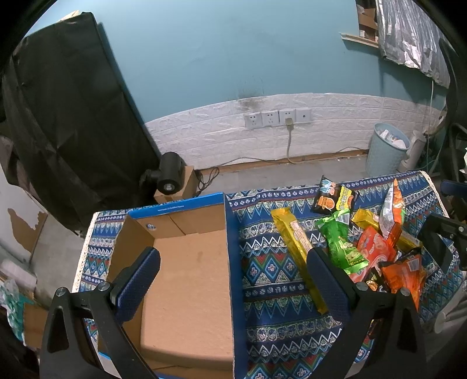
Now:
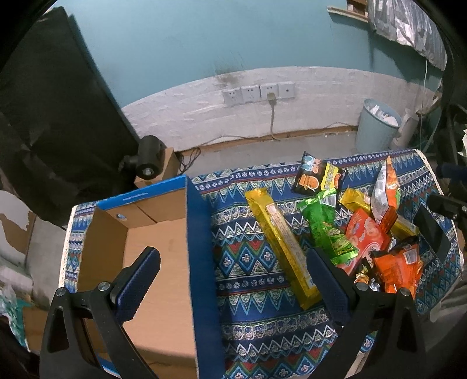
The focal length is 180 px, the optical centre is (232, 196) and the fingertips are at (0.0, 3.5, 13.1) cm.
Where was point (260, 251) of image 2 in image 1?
[284, 262]
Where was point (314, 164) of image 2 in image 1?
[331, 187]
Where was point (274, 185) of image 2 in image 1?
[295, 205]
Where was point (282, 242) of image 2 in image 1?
[304, 254]
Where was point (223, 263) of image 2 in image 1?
[250, 272]
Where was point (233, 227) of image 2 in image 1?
[260, 240]
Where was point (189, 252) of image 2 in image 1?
[229, 261]
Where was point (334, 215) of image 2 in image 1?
[348, 231]
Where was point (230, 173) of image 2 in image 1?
[256, 193]
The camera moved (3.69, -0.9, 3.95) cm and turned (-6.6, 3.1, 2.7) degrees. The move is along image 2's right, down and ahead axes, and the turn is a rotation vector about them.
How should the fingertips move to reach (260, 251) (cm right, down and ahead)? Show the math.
Match in image 1: (284, 262)
Lens distortion: too large to triangulate
Depth by eye ≈ 28.3 cm
Right of the camera ≈ 4.7 cm
Down from the camera ≈ 9.0 cm
From the fingertips = (right, down, depth) − fingertips = (4.7, 9.0, 28.3) − (0.0, 3.5, 13.1) = (4.7, 5.5, 15.2) cm
Would the fingertips close on that exact spot? no
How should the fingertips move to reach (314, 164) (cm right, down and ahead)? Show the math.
Match in image 1: (331, 187)
Lens distortion: too large to triangulate
Depth by eye ≈ 31.9 cm
Right of the camera ≈ 15.9 cm
Down from the camera ≈ -6.2 cm
From the fingertips = (right, down, depth) − fingertips = (15.9, -6.2, 31.9) − (0.0, 3.5, 13.1) = (15.9, -9.7, 18.8) cm
Would the fingertips close on that exact spot? no
